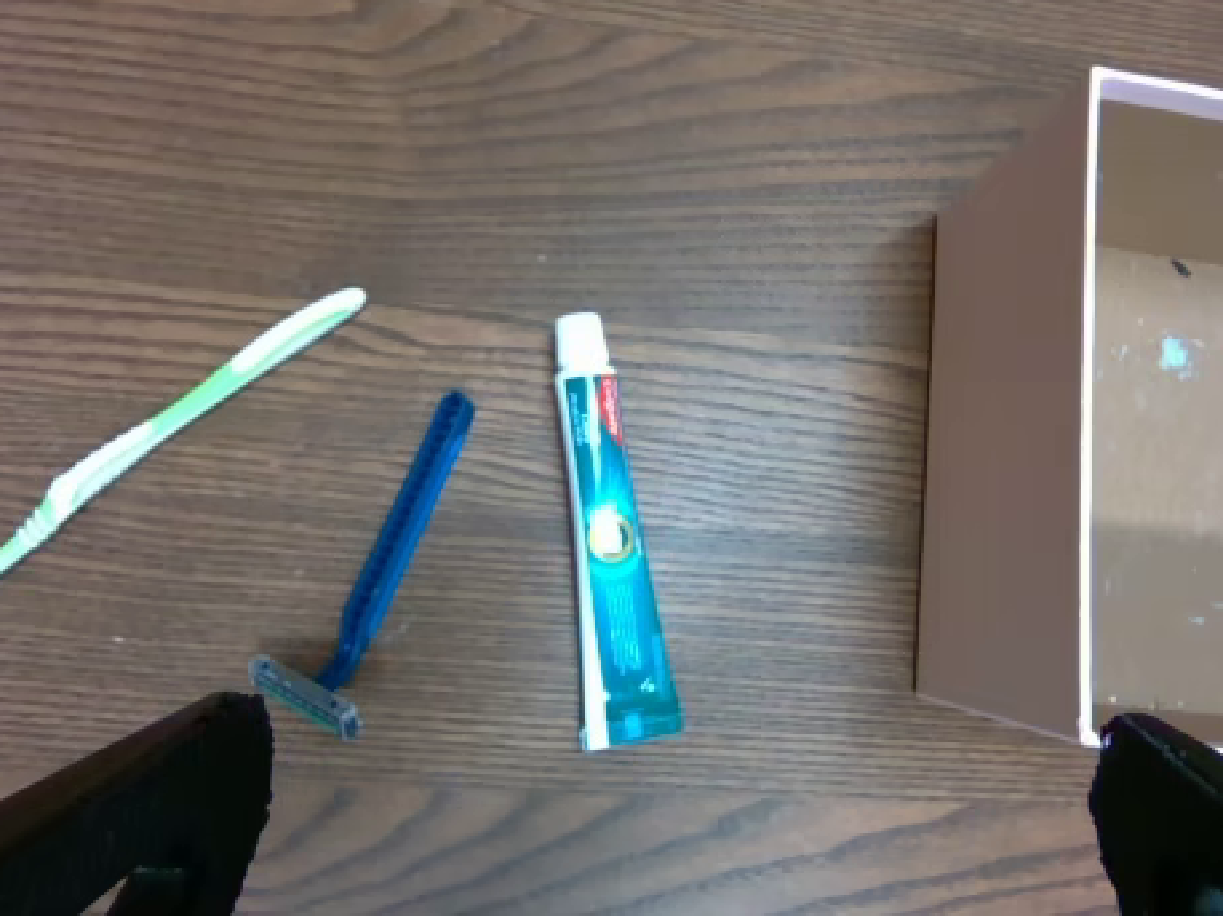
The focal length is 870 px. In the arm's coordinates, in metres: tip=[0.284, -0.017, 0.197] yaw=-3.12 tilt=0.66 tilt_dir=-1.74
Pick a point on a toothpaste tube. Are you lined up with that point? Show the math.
Toothpaste tube: at (631, 706)
Going straight down, the gripper lands at: (584, 651)
Offset right in the picture ≈ 0.017 m
Offset up in the picture ≈ -0.017 m
Picture right, in the arm's axes = (cos(yaw), sin(yaw)) = (cos(-3.12), sin(-3.12)) = (-1.000, -0.022)
Picture up, in the arm's axes = (-sin(yaw), cos(yaw)) = (0.022, -1.000)
Move = offset right * picture right + offset up * picture up = 0.017 * (-1.000, -0.022) + (-0.017) * (0.022, -1.000) = (-0.017, 0.017) m
Goal = tip + move = (0.284, -0.017) + (-0.017, 0.017) = (0.267, 0.000) m
Length of the move = sqrt((-0.017)^2 + 0.017^2) = 0.024 m
Lined up (within 0.02 m)? 0.024 >= 0.02, so no
